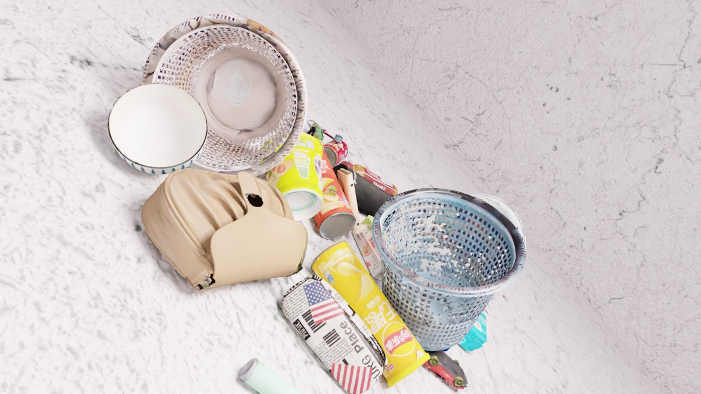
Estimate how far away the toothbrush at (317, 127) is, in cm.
119.7
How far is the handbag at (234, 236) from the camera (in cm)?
61.7
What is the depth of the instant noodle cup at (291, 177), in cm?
84.3
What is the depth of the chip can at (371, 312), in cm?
74.2
